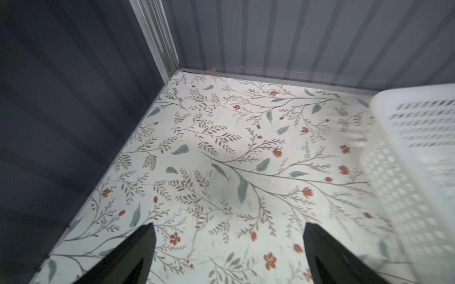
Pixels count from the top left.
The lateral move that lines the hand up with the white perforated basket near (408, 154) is 17 cm to the right.
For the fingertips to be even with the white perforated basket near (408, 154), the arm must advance 7 cm.
